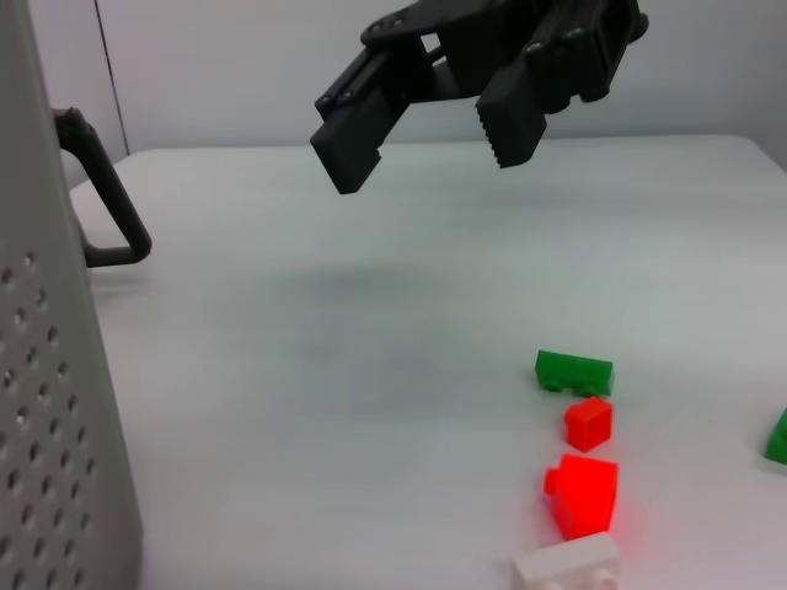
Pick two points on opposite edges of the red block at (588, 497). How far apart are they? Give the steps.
Physical size ~ 2.3 cm
Edges: (546, 497), (616, 497)
Apparent size = 616 - 546 = 70 px
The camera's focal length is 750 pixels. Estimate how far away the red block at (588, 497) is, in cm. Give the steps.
Depth = focal length * physical size / apparent size = 750 * 2.3 / 70 = 24.6 cm
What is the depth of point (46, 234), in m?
0.182
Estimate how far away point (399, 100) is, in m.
0.288
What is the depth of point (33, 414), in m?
0.175
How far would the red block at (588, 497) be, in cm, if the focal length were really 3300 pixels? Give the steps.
Depth = focal length * physical size / apparent size = 3300 * 2.3 / 70 = 108.4 cm
